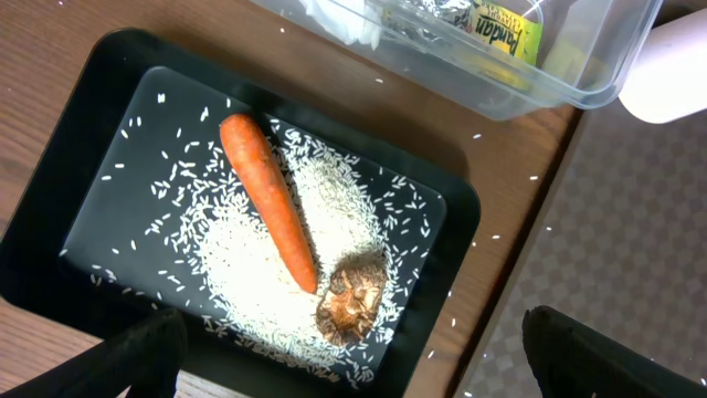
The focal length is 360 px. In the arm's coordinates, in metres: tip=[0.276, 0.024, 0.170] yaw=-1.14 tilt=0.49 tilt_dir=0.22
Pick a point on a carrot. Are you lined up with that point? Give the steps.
Carrot: pixel (244, 142)
Spot straight below the gripper: (327, 248)
Error right in the picture ≈ -0.057 m
Error up in the picture ≈ 0.074 m
Picture right, in the arm's axes = (cos(yaw), sin(yaw)) = (cos(-1.14), sin(-1.14)) = (0.418, -0.909)
Picture up, in the arm's axes = (-sin(yaw), cos(yaw)) = (0.909, 0.418)
Move = error right · picture right + error up · picture up = -0.057 · (0.418, -0.909) + 0.074 · (0.909, 0.418) = (0.043, 0.083) m
Target = tip + move = (0.276, 0.024) + (0.043, 0.083) = (0.319, 0.107) m
Length of the move = √(0.043² + 0.083²) = 0.093 m
Lined up (within 0.02 m)? 0.093 ≥ 0.02, so no
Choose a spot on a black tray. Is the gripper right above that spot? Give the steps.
Black tray: pixel (42, 287)
Spot straight below the gripper: (327, 248)
Error right in the picture ≈ -0.191 m
Error up in the picture ≈ -0.026 m
Picture right, in the arm's axes = (cos(yaw), sin(yaw)) = (cos(-1.14), sin(-1.14)) = (0.418, -0.909)
Picture up, in the arm's axes = (-sin(yaw), cos(yaw)) = (0.909, 0.418)
Move = error right · picture right + error up · picture up = -0.191 · (0.418, -0.909) + (-0.026) · (0.909, 0.418) = (-0.103, 0.163) m
Target = tip + move = (0.276, 0.024) + (-0.103, 0.163) = (0.173, 0.187) m
Length of the move = √((-0.103)² + 0.163²) = 0.193 m
Lined up (within 0.02 m)? 0.193 ≥ 0.02, so no
